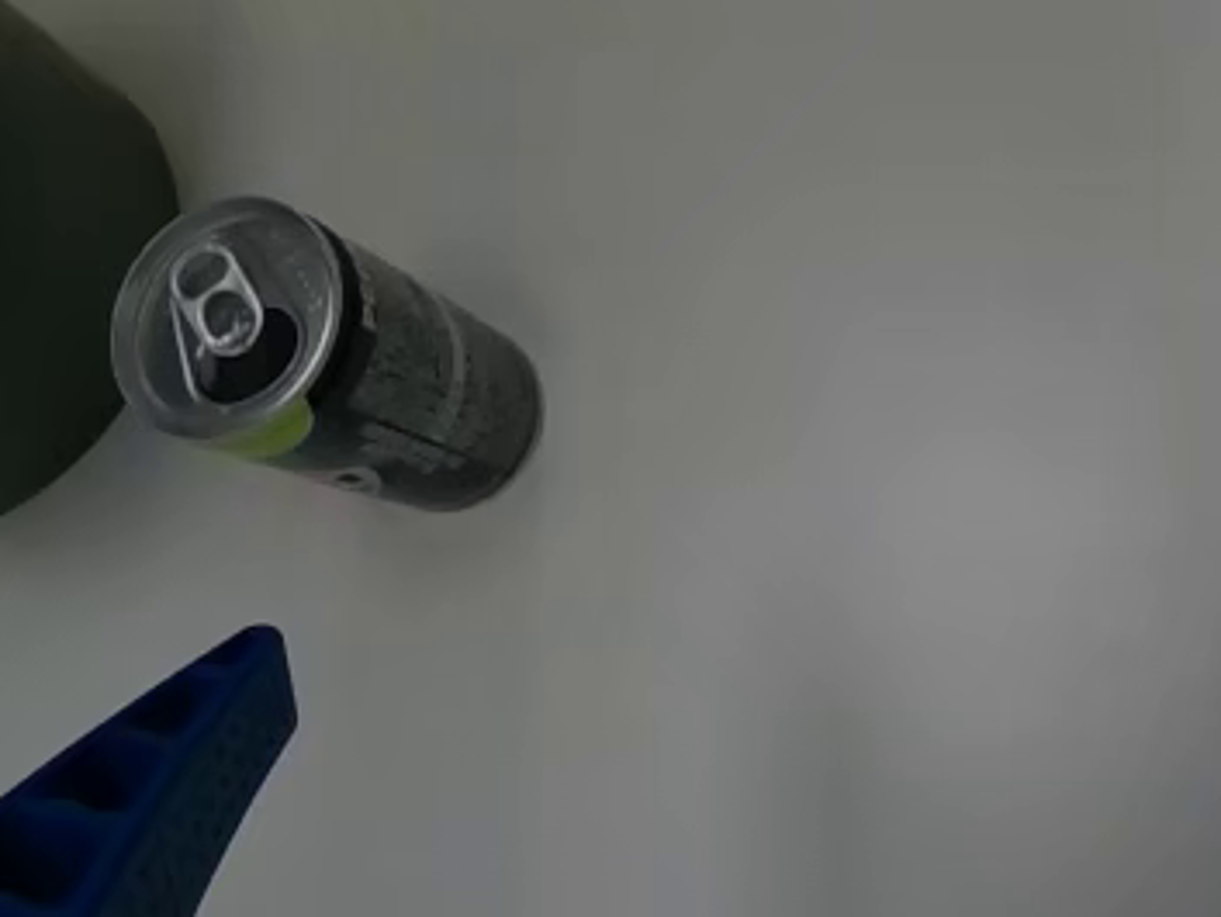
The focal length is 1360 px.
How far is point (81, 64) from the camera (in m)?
0.433
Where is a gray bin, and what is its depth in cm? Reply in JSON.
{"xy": [57, 268], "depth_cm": 35.3}
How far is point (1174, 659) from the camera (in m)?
0.315
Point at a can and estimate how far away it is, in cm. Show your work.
Position in the image: (326, 365)
Opposite edges: (292, 473), (365, 253)
Size in the image = √((365 − 292)² + (473 − 253)²) = 232 px
True size ≈ 5.0 cm
Distance from the camera = focal length × true size ÷ size in the image = 1360 × 5.0 ÷ 232 = 29.3 cm
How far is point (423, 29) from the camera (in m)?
0.409
